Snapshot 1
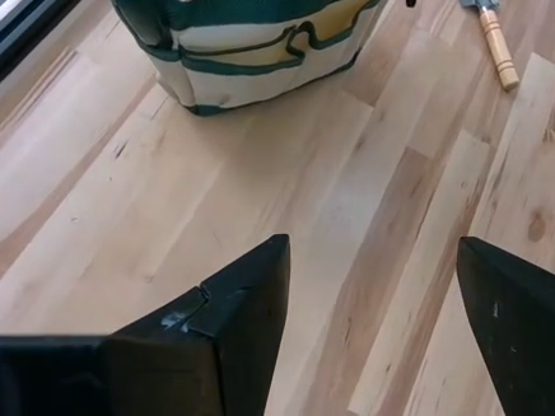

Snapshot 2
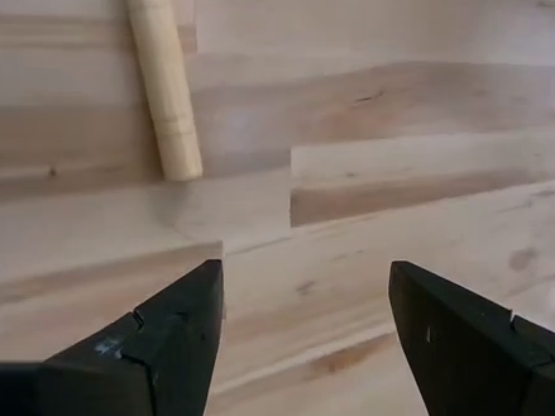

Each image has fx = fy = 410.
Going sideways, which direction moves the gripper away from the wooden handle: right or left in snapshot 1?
left

